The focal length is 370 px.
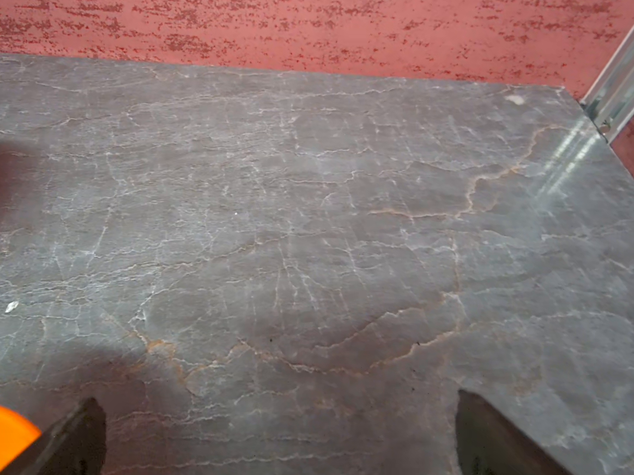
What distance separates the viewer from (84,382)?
18.8cm

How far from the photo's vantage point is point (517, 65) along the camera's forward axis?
412 mm

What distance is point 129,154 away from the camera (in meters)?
0.289

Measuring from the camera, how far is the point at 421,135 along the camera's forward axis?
0.341 metres

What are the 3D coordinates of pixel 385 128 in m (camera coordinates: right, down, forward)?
(0.061, -0.095, 0.343)

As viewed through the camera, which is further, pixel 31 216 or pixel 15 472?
pixel 31 216

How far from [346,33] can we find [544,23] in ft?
0.632

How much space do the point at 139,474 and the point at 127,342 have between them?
0.205 ft

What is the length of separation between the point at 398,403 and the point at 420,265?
8.8 centimetres

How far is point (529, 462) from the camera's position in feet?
0.257

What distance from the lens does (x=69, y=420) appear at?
8.0 centimetres

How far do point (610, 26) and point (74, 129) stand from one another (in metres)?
0.520

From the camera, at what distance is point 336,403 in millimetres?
201

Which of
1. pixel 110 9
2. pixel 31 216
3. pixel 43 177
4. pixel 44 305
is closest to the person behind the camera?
pixel 44 305

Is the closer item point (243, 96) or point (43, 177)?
point (43, 177)

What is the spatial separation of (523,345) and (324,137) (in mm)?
204

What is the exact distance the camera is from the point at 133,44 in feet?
1.273

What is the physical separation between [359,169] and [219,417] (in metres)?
0.202

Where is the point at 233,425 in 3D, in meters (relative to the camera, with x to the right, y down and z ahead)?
(-0.043, 0.088, 0.188)

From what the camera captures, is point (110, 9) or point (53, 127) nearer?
point (53, 127)

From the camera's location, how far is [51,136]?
0.291 meters

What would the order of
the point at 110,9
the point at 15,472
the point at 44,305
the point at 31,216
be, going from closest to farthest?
the point at 15,472 → the point at 44,305 → the point at 31,216 → the point at 110,9

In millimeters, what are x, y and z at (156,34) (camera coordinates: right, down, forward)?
(-181, -214, 381)
